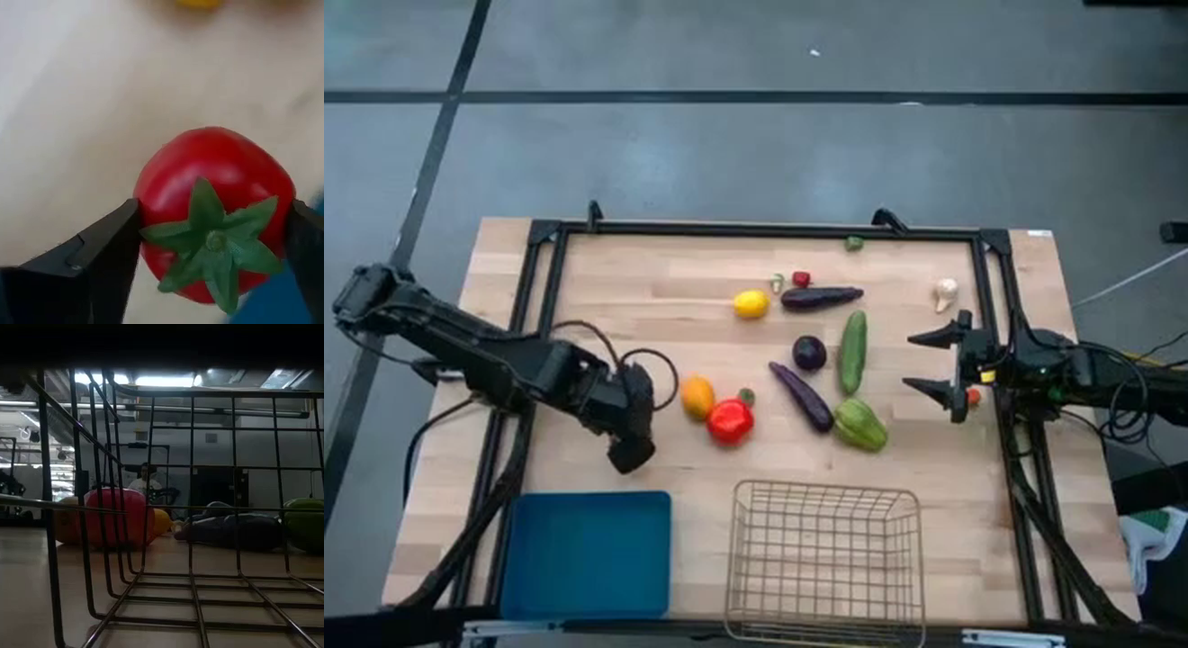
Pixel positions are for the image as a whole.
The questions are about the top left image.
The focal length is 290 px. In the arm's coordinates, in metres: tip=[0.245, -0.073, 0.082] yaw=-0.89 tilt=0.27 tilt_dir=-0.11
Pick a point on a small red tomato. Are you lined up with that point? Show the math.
Small red tomato: at (212, 202)
Going straight down, the gripper lands at: (205, 215)
Offset right in the picture ≈ -0.004 m
Offset up in the picture ≈ 0.011 m
Picture right, in the arm's axes = (cos(yaw), sin(yaw)) = (cos(-0.89), sin(-0.89)) = (0.629, -0.777)
Picture up, in the arm's axes = (-sin(yaw), cos(yaw)) = (0.777, 0.629)
Move = offset right × picture right + offset up × picture up = -0.004 × (0.629, -0.777) + 0.011 × (0.777, 0.629) = (0.006, 0.010) m
New position = tip + move = (0.245, -0.073) + (0.006, 0.010) = (0.251, -0.063) m
Length of the move = √(0.006² + 0.010²) = 0.012 m
Lined up (within 0.02 m)? 0.012 < 0.02, so yes
